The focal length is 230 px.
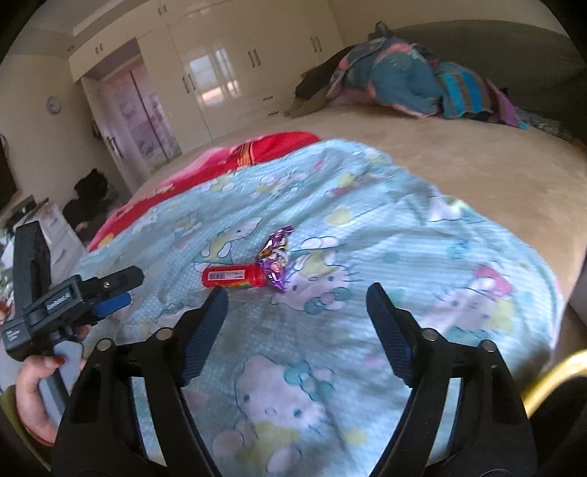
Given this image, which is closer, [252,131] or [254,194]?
[254,194]

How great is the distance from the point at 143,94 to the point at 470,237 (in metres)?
3.873

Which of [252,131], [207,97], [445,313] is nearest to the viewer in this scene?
[445,313]

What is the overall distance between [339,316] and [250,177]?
1.322 feet

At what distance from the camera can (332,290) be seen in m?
0.238

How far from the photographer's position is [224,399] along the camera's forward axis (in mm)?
161

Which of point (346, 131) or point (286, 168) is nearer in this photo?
point (286, 168)

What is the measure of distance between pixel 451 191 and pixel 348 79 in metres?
1.095

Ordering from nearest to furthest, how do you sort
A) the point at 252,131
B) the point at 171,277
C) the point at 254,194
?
the point at 171,277, the point at 254,194, the point at 252,131

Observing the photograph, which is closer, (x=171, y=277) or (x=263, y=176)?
(x=171, y=277)

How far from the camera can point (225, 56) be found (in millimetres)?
1892

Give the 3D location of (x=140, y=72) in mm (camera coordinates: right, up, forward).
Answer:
(-2279, 2398, 2124)

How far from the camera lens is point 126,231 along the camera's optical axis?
518mm

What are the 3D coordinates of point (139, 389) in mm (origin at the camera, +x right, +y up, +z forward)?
(-176, -178, 165)

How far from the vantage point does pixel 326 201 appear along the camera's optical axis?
0.344 metres

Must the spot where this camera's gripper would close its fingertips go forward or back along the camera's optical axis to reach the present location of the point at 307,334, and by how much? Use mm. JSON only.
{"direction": "forward", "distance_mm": 67}

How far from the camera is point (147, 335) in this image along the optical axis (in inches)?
9.28

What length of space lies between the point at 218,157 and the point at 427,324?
82.9cm

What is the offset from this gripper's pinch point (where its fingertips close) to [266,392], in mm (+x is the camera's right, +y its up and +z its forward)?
(-24, -97, 25)

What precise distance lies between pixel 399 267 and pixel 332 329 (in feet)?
0.314

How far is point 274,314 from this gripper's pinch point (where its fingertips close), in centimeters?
10.7

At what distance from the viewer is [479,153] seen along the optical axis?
0.398m

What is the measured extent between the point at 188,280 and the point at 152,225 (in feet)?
0.983

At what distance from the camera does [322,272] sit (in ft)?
0.852

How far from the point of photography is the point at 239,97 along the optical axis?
2.219 metres

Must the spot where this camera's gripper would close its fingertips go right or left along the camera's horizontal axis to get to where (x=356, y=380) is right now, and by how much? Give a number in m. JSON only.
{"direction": "right", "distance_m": 0.049}

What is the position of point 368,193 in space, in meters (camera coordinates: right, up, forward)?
(0.108, 0.058, 0.314)
